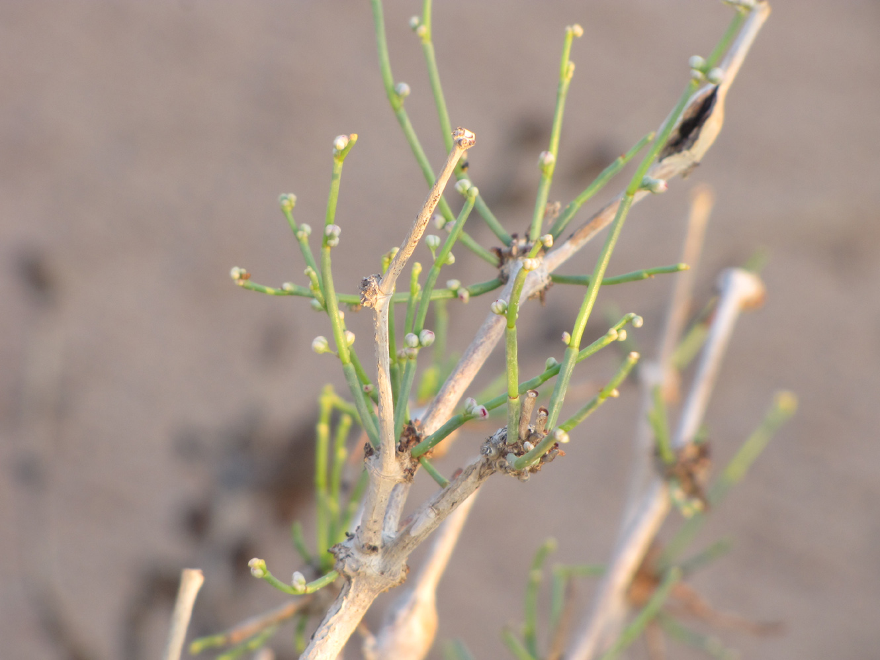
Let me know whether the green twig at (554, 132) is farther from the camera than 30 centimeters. nope
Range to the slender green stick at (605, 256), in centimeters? Around 11.3 centimeters.
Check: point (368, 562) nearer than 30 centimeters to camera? yep
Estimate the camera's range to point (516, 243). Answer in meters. Around 0.135 meters.
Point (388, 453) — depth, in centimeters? I'd estimate 11.6 centimeters.
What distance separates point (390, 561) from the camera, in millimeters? Roughly 122 millimeters.
